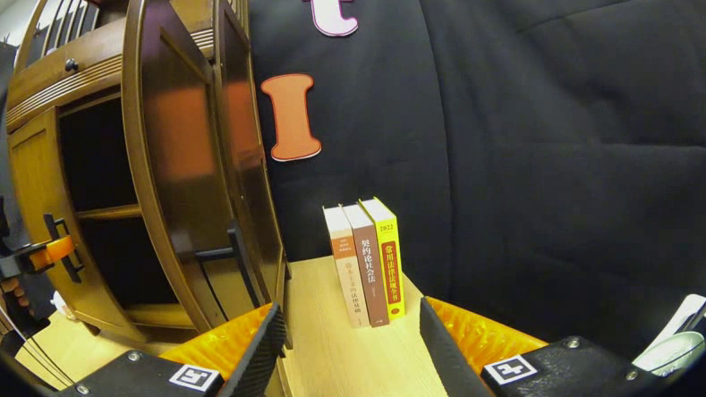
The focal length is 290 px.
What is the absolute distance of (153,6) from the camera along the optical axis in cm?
10.4

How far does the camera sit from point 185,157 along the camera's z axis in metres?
0.200

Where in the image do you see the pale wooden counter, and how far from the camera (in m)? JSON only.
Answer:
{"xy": [344, 370], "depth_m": 0.458}

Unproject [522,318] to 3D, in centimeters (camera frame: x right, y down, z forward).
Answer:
(61.1, 51.3, 81.7)

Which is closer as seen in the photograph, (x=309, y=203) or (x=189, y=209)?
(x=189, y=209)

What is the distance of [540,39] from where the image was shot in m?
0.567

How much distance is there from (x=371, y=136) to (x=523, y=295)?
859 millimetres

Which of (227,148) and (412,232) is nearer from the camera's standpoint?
(227,148)

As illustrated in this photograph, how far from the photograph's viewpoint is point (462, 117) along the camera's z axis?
97.2cm

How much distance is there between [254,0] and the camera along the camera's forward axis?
776 mm

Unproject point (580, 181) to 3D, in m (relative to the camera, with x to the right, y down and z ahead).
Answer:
(0.609, -0.030, 0.582)

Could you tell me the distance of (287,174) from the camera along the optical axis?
0.965 metres

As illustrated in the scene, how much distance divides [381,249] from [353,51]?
32.15 inches

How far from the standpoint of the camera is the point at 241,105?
0.530 m

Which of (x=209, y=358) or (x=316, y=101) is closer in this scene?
(x=209, y=358)

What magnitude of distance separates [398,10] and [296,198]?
3.136 ft

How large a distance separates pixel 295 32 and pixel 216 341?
1.069 m

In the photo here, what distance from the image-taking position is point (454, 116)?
100.5 cm
